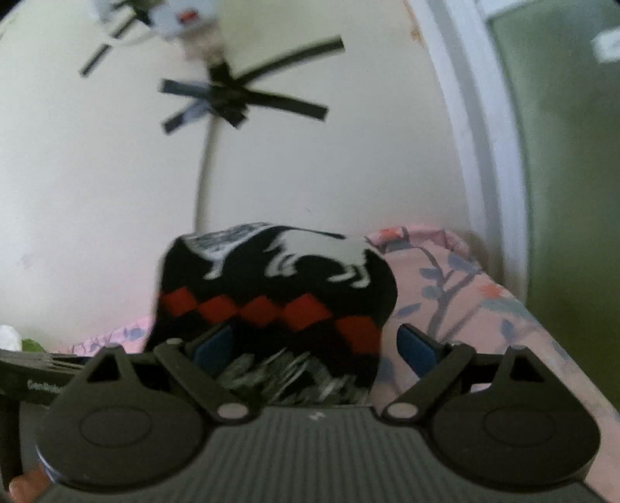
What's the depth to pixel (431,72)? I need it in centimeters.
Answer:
25.5 centimeters, roughly.
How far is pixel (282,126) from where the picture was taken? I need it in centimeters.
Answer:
Estimated at 28.0 centimeters.
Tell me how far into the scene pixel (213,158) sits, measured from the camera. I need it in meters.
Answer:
The depth is 0.290 meters.
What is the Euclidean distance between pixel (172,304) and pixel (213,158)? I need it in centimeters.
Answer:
About 17.7 centimeters.
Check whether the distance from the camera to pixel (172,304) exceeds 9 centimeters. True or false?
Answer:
true
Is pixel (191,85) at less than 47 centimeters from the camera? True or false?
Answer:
true
